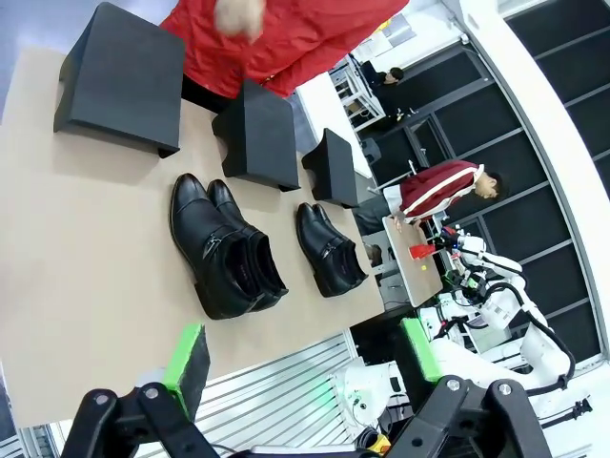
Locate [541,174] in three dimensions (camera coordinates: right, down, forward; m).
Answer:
(2.947, -0.745, 3.544)

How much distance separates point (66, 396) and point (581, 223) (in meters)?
4.414

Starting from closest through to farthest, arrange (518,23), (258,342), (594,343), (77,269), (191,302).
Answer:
1. (77,269)
2. (191,302)
3. (258,342)
4. (594,343)
5. (518,23)

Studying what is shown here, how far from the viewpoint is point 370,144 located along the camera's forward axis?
4249mm

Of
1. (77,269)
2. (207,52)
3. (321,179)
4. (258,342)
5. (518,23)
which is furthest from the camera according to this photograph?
(518,23)

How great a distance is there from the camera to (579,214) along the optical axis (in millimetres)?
3072

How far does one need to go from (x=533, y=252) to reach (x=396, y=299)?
8.546ft

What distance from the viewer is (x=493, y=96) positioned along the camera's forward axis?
12.783 ft

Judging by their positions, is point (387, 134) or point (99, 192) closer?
point (99, 192)

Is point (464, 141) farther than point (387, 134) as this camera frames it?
No

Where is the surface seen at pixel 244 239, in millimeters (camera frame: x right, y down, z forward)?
(-98, 9, 560)

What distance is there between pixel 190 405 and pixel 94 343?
35.7 centimetres

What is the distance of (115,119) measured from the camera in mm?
455

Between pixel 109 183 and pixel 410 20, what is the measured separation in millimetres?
5251

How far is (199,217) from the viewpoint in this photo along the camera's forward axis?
22.11 inches

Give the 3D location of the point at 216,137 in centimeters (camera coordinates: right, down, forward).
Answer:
(-20.7, -22.8, 78.2)

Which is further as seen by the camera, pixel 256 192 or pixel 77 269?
pixel 256 192

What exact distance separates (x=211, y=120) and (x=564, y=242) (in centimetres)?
419.5

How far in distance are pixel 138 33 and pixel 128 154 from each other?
221 mm

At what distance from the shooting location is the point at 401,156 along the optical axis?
466.7 centimetres

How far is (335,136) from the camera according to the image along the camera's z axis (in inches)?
45.80

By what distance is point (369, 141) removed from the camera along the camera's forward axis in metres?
4.325

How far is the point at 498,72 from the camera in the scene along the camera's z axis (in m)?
3.710
